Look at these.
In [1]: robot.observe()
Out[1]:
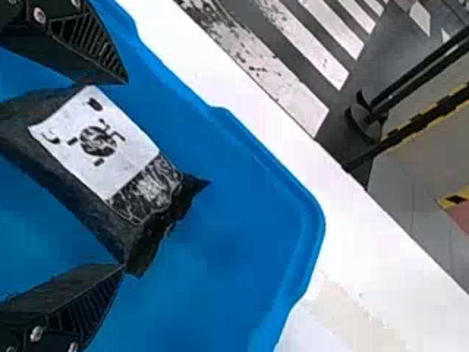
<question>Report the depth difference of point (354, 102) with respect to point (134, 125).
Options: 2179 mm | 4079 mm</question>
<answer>2179 mm</answer>
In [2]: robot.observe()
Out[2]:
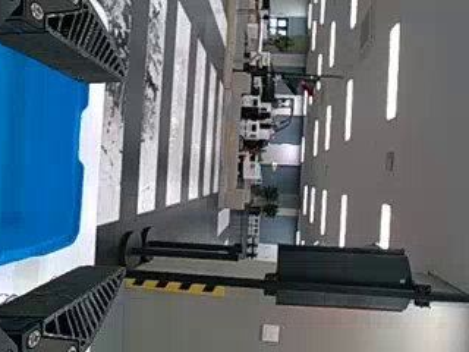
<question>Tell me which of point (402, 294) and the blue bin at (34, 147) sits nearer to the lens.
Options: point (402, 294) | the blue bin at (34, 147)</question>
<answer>the blue bin at (34, 147)</answer>
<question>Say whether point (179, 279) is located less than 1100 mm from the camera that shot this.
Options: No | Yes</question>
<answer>No</answer>
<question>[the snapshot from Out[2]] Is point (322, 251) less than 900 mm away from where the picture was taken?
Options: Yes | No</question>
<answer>No</answer>
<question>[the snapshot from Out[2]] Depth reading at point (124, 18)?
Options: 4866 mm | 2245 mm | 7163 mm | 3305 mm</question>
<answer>2245 mm</answer>
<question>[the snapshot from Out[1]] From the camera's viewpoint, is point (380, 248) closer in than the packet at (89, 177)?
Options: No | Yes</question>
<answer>No</answer>
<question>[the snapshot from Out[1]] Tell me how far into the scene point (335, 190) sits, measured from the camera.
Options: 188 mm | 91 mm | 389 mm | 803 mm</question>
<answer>389 mm</answer>
